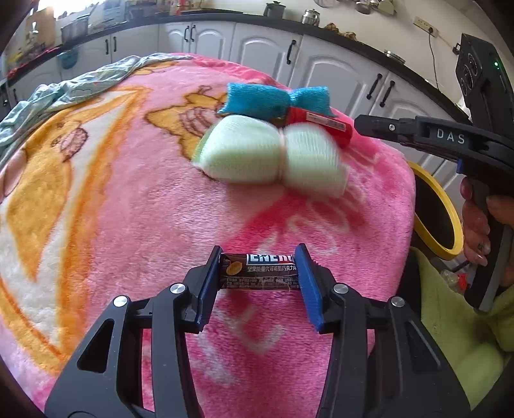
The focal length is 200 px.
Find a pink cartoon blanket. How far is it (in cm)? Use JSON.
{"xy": [135, 206], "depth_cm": 13.6}
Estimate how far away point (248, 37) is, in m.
0.74
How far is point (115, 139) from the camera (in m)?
0.18
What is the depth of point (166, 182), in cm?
15.7
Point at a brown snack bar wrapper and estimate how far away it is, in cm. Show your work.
Pixel: (259, 272)
Endpoints: (259, 290), (260, 254)
Size in the image = sqrt((260 - 259)**2 + (290 - 254)**2) = 36 px
Actual size ~ 2.1 cm
Distance = focal length * actual size / size in the image = 200 * 2.1 / 36 = 11.7 cm
